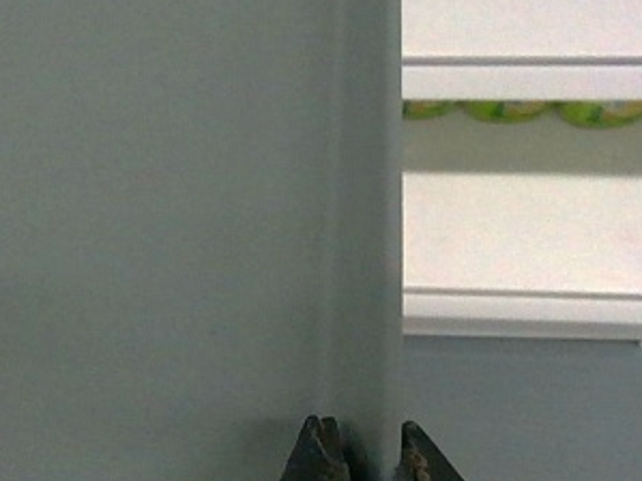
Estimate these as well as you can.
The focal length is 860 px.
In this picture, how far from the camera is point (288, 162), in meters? 0.125 meters
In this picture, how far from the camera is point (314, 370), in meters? 0.110 meters
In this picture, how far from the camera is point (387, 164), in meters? 0.115 meters
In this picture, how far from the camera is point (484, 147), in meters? 0.921 meters
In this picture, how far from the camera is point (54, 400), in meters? 0.107 meters
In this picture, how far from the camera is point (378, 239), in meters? 0.108 meters
